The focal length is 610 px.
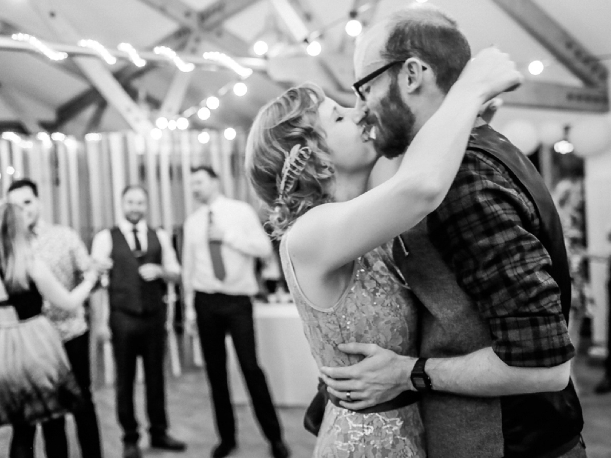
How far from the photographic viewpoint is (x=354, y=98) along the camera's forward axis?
5637mm

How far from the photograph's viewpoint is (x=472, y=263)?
0.88m

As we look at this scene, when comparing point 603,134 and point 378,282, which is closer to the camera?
point 378,282

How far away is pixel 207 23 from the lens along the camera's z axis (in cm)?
663

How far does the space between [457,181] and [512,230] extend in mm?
113

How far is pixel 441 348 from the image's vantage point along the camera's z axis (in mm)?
1004

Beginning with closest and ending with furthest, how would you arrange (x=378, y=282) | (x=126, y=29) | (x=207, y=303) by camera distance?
(x=378, y=282) < (x=207, y=303) < (x=126, y=29)

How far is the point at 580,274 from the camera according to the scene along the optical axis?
5.20 m

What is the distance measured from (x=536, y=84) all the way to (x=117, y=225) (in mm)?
4052

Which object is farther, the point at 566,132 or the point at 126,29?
the point at 126,29

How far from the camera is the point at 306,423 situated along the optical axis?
4.68ft

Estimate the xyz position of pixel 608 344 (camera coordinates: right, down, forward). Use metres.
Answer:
(2.24, 0.86, 4.45)

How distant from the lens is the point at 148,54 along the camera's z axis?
4.89 m

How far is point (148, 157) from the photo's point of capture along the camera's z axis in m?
5.93

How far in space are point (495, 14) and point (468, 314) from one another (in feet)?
17.3

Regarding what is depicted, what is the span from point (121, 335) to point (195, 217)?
86cm

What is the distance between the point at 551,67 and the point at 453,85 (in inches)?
236

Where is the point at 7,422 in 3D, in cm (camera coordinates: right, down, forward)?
(-128, 83, 263)

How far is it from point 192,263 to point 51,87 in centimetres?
611

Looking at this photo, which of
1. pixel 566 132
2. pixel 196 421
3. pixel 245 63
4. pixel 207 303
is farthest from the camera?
pixel 566 132

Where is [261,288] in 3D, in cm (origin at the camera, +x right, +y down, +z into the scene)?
(-44, 60, 612)

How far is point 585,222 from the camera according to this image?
241 inches

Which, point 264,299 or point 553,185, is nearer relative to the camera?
point 264,299
